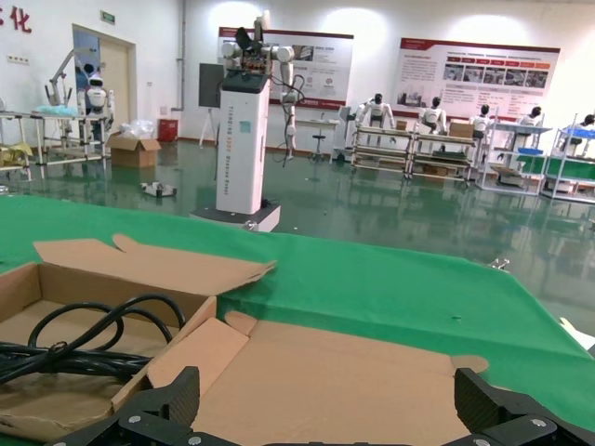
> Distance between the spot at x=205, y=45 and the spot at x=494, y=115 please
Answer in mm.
around 5145 millimeters
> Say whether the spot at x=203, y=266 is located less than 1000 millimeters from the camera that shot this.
yes
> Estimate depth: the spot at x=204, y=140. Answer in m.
around 6.905 meters
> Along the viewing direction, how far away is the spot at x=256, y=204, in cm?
around 278.0 centimeters
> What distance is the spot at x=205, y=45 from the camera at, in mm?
around 6523 millimeters
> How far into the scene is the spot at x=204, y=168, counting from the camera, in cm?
around 540.1 centimeters
